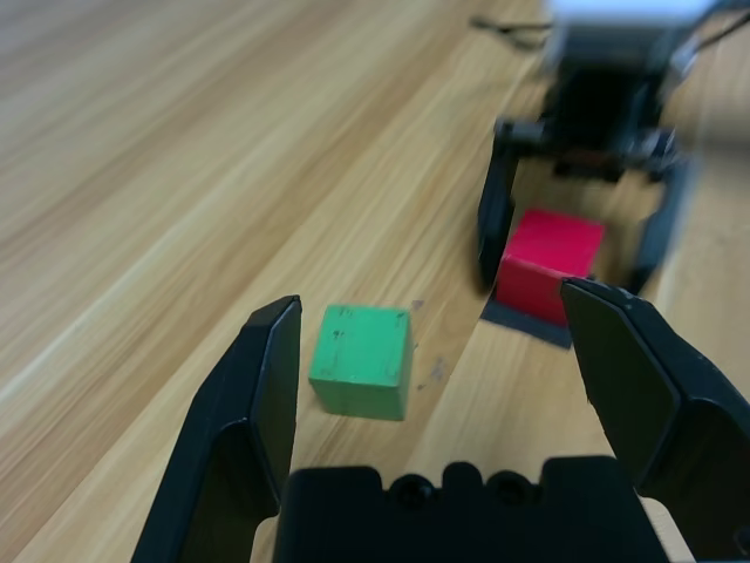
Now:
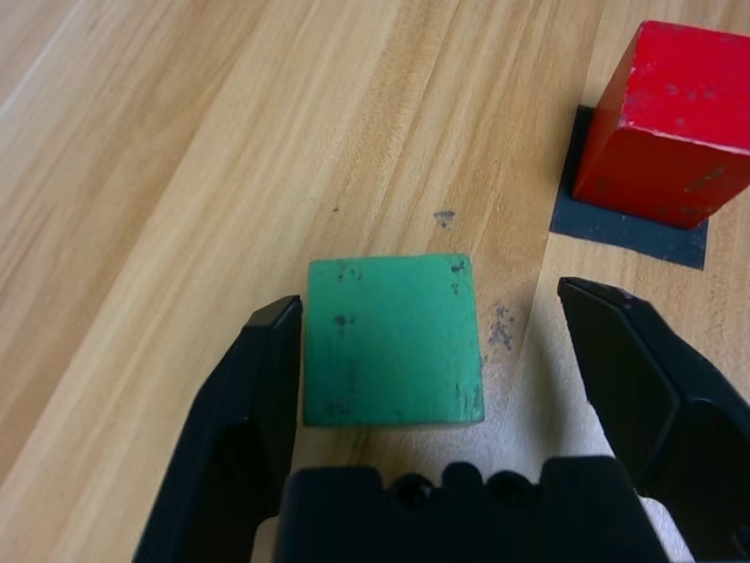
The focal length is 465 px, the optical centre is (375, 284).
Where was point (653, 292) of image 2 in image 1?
[536, 360]
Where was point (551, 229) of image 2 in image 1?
[480, 317]
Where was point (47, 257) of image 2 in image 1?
[189, 299]
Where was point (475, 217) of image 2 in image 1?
[436, 306]
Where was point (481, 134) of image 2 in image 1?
[449, 261]
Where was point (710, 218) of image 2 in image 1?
hidden
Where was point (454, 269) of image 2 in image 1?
[398, 315]
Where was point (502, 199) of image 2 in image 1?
[454, 298]
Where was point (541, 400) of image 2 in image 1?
[455, 412]
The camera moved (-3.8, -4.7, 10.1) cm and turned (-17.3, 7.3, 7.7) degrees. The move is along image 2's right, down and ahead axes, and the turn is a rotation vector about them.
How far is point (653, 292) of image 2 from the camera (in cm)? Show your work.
In image 1: (536, 360)
Lens distortion: small
Corrected for the turn = (536, 360) rotated by (17.3, -7.3, -7.7) degrees = (471, 201)
Shift in x = 471 - 653 = -182 px
Pixels from centre = 471 - 375 = 96 px
Depth = (focal length · move right - pixels from centre · move ahead) / shift = (465 · (-3.8) - 96 · 10.1) / (-182) = (-1767 - 969.6) / (-182) = -2736.6 / (-182) = 15.0 cm
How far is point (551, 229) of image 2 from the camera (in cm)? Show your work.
In image 1: (480, 317)
Lens distortion: small
Corrected for the turn = (480, 317) rotated by (17.3, -7.3, -7.7) degrees = (415, 165)
Shift in x = 415 - 551 = -136 px
Pixels from centre = 415 - 375 = 40 px
Depth = (focal length · move right - pixels from centre · move ahead) / shift = (465 · (-3.8) - 40 · 10.1) / (-136) = (-1767 - 404) / (-136) = -2171 / (-136) = 16.0 cm
